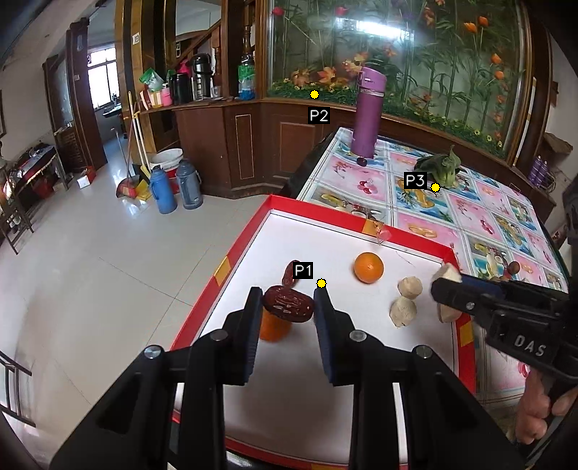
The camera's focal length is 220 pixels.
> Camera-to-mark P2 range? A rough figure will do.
115 cm.
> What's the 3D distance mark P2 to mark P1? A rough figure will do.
132 cm.
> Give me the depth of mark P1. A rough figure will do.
22 cm.
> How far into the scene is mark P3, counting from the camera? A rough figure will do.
42 cm.
